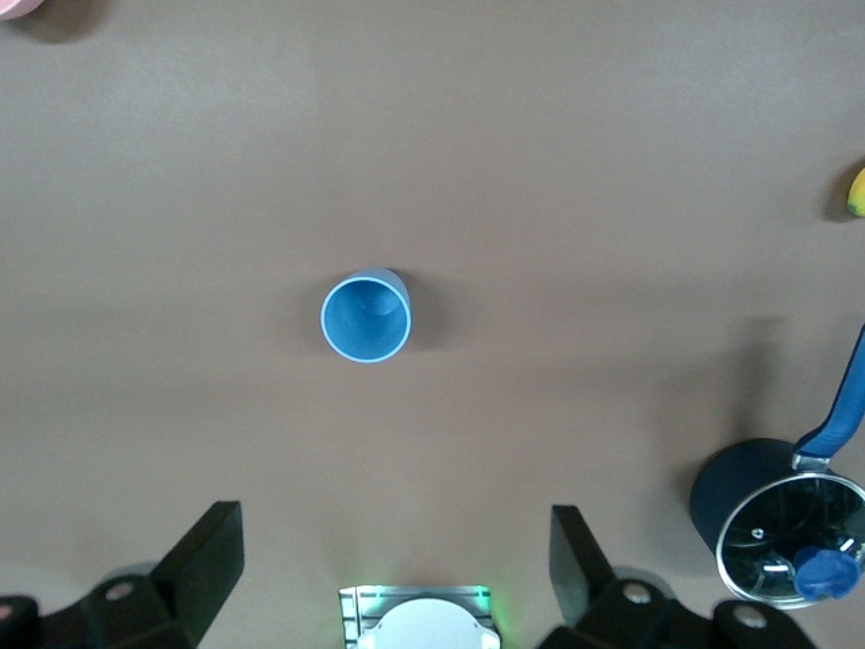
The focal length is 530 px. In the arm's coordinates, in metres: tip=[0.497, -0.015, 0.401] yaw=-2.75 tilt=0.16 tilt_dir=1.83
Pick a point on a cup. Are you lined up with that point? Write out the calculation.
Cup: pixel (368, 307)
Where the gripper would land: (429, 278)
Offset right in the image ≈ -0.066 m
Offset up in the image ≈ -0.031 m
Image right, in the arm's axes = (cos(yaw), sin(yaw)) = (cos(-2.75), sin(-2.75)) = (-0.924, -0.382)
Image up, in the arm's axes = (-sin(yaw), cos(yaw)) = (0.382, -0.924)
Move = offset right * image right + offset up * image up = -0.066 * (-0.924, -0.382) + (-0.031) * (0.382, -0.924) = (0.049, 0.054) m
Target = tip + move = (0.497, -0.015) + (0.049, 0.054) = (0.546, 0.039) m
Length of the move = sqrt(0.049^2 + 0.054^2) = 0.073 m
Lined up (within 0.02 m)? 0.073 >= 0.02, so no
